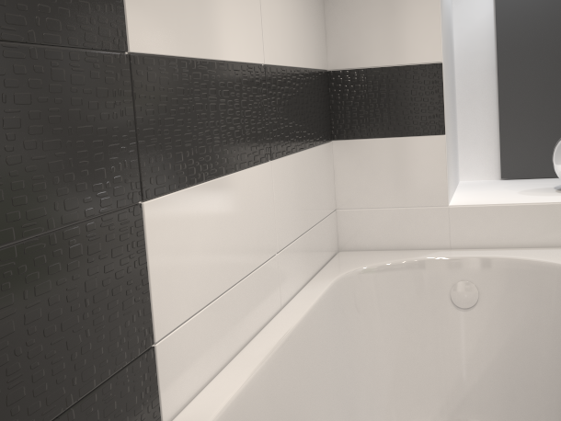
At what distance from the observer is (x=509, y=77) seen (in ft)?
12.6

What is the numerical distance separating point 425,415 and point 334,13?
5.20ft

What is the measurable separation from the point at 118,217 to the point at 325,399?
4.04ft

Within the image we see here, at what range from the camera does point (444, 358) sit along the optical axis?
3072 mm

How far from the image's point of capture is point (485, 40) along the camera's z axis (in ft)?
12.7

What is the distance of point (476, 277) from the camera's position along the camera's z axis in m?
3.04

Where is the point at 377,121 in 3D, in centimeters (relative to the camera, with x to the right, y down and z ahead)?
(38, -35, 321)

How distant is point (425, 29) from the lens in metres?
3.11

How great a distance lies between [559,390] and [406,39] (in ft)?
4.62

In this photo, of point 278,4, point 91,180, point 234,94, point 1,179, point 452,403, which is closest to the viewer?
point 1,179

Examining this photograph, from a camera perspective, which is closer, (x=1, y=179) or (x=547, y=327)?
(x=1, y=179)

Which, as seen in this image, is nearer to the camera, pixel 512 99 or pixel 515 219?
pixel 515 219

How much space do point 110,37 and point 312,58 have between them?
1592 mm

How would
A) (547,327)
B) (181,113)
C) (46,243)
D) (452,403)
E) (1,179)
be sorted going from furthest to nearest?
1. (452,403)
2. (547,327)
3. (181,113)
4. (46,243)
5. (1,179)

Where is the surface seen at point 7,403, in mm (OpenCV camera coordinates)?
(-373, 265, 1132)

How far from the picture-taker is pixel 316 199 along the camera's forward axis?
2.97 metres

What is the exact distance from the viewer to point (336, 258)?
3165mm

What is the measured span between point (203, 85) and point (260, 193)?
49 centimetres

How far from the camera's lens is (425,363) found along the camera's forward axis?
10.1 ft

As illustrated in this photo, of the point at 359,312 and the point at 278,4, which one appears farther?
the point at 359,312

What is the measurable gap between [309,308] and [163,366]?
0.89m

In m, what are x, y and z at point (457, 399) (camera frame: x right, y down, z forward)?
(0.67, 0.71, 3.06)

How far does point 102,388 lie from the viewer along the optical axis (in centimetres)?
139
